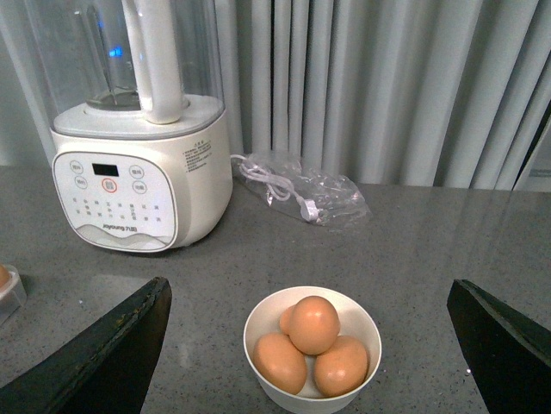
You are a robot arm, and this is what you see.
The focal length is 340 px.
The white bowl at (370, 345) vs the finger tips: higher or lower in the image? lower
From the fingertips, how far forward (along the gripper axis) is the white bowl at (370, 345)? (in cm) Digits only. 12.6
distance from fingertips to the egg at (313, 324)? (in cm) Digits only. 18.8
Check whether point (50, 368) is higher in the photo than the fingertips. no
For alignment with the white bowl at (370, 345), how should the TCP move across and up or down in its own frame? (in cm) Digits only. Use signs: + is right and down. (7.5, 18.3)
